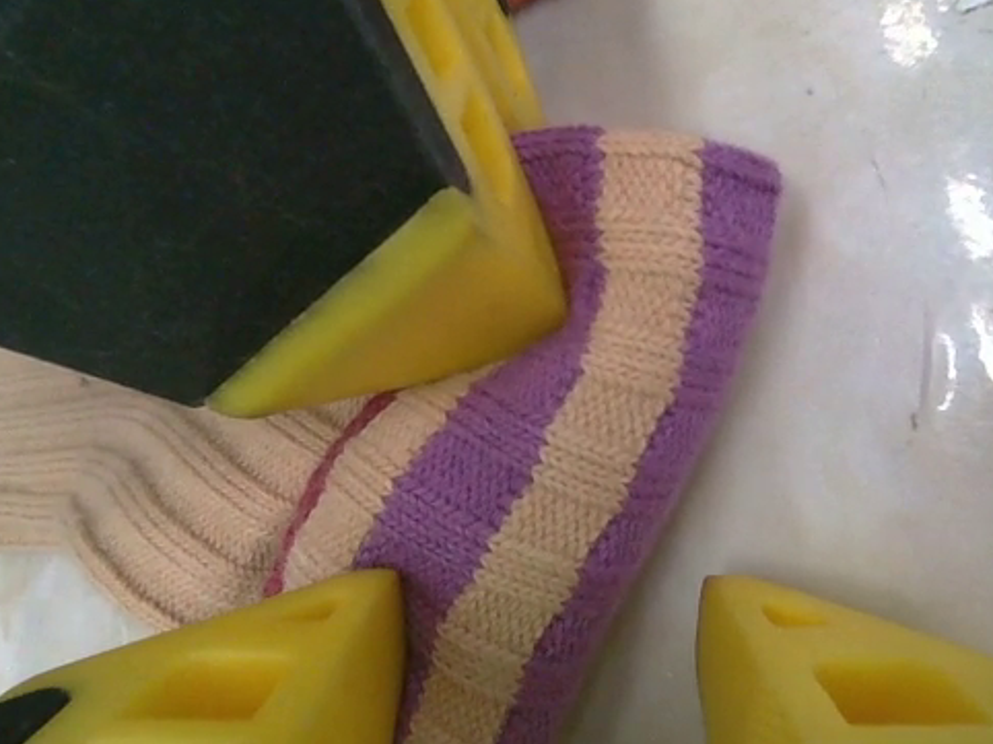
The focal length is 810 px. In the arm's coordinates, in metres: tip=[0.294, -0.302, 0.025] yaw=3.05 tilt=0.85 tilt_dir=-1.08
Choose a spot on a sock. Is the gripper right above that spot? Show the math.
Sock: pixel (514, 485)
Spot straight below the gripper: (551, 614)
Gap right in the picture ≈ 0.001 m
Gap up in the picture ≈ 0.015 m
Picture right, in the arm's axes = (cos(yaw), sin(yaw)) = (cos(3.05), sin(3.05)) = (-0.996, 0.091)
Picture up, in the arm's axes = (-sin(yaw), cos(yaw)) = (-0.091, -0.996)
Move = gap right * picture right + gap up * picture up = 0.001 * (-0.996, 0.091) + 0.015 * (-0.091, -0.996) = (-0.002, -0.015) m
Target = tip + move = (0.294, -0.302) + (-0.002, -0.015) = (0.292, -0.317) m
Distance to move = sqrt((-0.002)^2 + (-0.015)^2) = 0.015 m
Lined up (within 0.02 m)? 0.015 < 0.02, so yes
